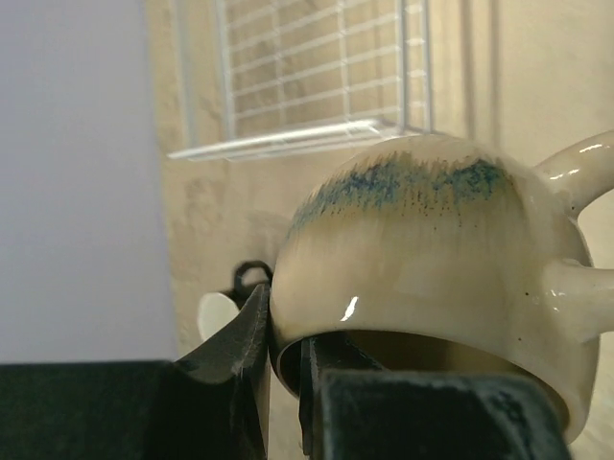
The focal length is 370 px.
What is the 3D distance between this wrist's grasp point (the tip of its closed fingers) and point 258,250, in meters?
0.394

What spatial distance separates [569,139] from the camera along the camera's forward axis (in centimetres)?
30.1

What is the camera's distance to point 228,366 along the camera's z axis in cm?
7.4

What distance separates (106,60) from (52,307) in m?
0.394

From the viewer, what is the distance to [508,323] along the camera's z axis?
8.4cm

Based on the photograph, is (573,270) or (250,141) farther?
(250,141)

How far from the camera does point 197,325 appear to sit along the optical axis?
656mm

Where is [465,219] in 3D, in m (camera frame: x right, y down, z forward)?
(0.037, -0.003, 0.090)

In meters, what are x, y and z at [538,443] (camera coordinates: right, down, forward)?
(0.019, 0.018, 0.031)

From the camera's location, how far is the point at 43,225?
538mm

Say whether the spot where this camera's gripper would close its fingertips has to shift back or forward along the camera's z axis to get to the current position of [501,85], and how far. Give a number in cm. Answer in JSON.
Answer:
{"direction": "forward", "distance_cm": 17.6}

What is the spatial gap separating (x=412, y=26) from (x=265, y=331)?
14.48 inches

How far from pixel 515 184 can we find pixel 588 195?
25 mm

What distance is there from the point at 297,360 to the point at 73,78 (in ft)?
2.139

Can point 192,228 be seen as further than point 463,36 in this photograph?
Yes

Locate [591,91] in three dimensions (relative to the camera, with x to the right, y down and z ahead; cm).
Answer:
(21.9, -11.1, 28.9)

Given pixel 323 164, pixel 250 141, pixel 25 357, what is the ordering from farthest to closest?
pixel 25 357 → pixel 323 164 → pixel 250 141

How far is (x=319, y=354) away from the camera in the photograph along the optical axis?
8.2 cm

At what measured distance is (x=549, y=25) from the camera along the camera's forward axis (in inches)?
11.76

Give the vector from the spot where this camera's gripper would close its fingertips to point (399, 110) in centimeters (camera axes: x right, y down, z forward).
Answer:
(9.8, -15.0, 23.2)

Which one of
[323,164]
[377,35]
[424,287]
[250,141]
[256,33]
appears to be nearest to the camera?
[424,287]

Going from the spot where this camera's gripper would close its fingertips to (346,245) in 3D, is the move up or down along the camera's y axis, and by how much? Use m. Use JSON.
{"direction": "up", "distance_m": 0.022}

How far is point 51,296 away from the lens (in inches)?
21.68

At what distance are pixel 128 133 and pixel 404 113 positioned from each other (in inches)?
18.78

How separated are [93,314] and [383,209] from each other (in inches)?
25.27

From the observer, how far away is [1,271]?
504 mm

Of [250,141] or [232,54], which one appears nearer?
[250,141]
